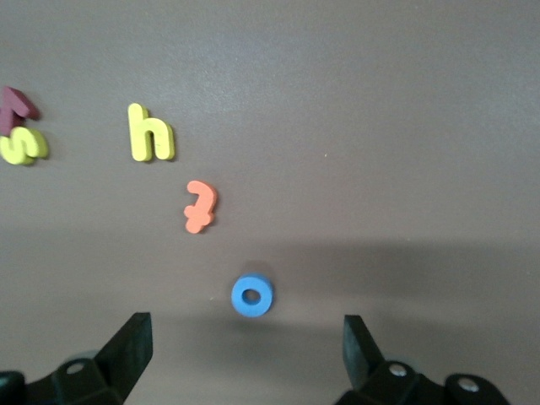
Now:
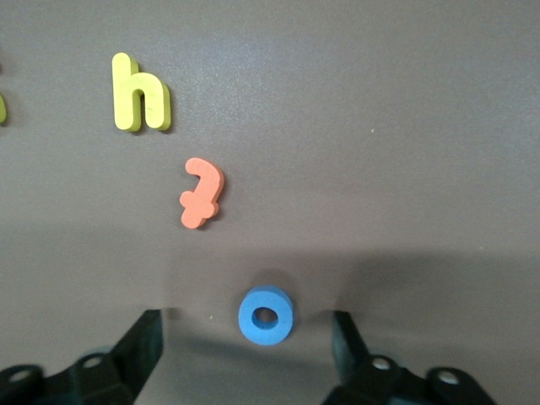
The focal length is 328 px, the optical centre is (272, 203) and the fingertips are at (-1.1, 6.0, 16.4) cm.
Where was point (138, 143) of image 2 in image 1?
[150, 169]
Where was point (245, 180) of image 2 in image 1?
[233, 195]
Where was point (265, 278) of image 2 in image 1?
[251, 267]
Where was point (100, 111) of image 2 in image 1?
[120, 146]
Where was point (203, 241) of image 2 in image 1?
[203, 242]
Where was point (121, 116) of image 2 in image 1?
[137, 151]
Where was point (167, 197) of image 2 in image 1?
[174, 210]
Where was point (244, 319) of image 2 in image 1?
[236, 298]
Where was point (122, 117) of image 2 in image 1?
[138, 151]
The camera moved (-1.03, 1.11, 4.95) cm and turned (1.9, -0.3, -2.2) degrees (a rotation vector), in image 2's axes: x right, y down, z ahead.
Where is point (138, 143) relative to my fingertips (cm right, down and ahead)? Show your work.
In image 1: (150, 169)
Lens distortion: small
Corrected for the turn = (150, 169) rotated by (-1.9, 0.3, 2.2) degrees = (154, 175)
Shift in y = 175 − 143 = 32 px
Pixels from centre = 175 − 203 = -28 px
Depth = (focal length × move down − pixels from centre × move ahead) / shift = (328 × 1.11 − (-28) × 4.95) / 32 = (364.08 − (-138.6)) / 32 = 502.68 / 32 = 15.7 cm
Right of the camera = (x − centre x) × depth / focal length = (138 − 272) × 15.7 / 328 = -6.4 cm
Down from the camera = (y − centre y) × depth / focal length = (143 − 203) × 15.7 / 328 = -2.9 cm
From the fingertips = (right, down, depth) − fingertips = (-6.4, -2.9, 15.7) − (-1.1, 6.0, 16.4) = (-5.3, -8.9, -0.7) cm
Would the fingertips close on that exact spot? no
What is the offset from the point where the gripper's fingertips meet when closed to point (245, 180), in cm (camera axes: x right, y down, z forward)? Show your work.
In image 1: (233, 195)
Lens distortion: small
Corrected for the turn = (233, 195) rotated by (-1.9, 0.3, 2.2) degrees = (235, 204)
Shift in y = 204 − 180 = 24 px
Pixels from centre = 204 − 203 = 1 px
Depth = (focal length × move down − pixels from centre × move ahead) / shift = (328 × 1.11 − 1 × 4.95) / 24 = (364.08 − 4.95) / 24 = 359.13 / 24 = 15.0 cm
Right of the camera = (x − centre x) × depth / focal length = (245 − 272) × 15.0 / 328 = -1.2 cm
Down from the camera = (y − centre y) × depth / focal length = (180 − 203) × 15.0 / 328 = -1.1 cm
From the fingertips = (right, down, depth) − fingertips = (-1.2, -1.1, 15.0) − (-1.1, 6.0, 16.4) = (-0.1, -7.1, -1.4) cm
Would the fingertips close on that exact spot? no
